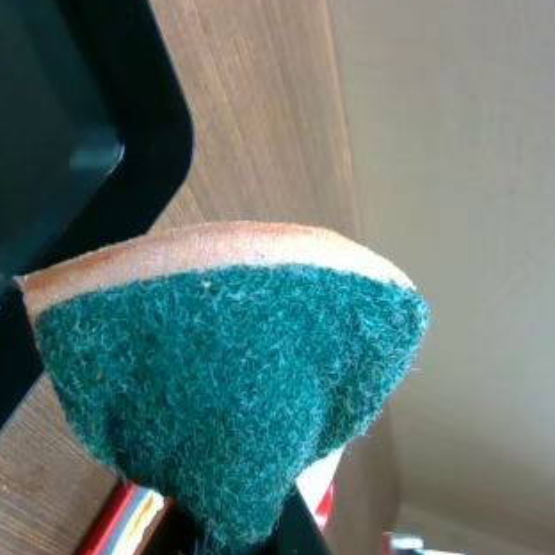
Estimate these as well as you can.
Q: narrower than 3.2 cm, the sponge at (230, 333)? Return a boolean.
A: False
